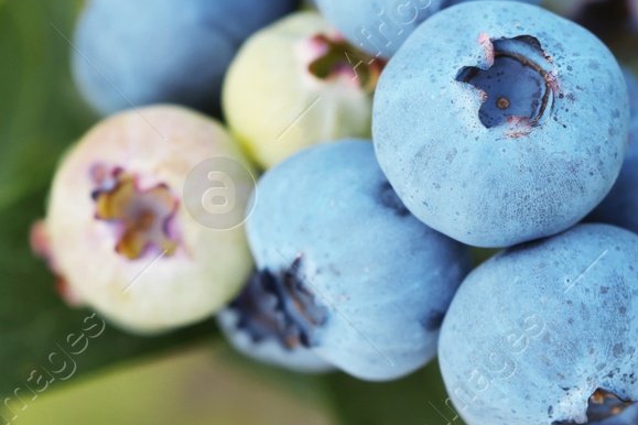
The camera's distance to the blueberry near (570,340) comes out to 9 cm.
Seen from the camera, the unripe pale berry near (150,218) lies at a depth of 10 cm.
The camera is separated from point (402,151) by 9 cm.
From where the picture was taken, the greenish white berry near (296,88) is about 10 cm away.
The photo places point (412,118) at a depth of 9 cm.
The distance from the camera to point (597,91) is 9 cm.
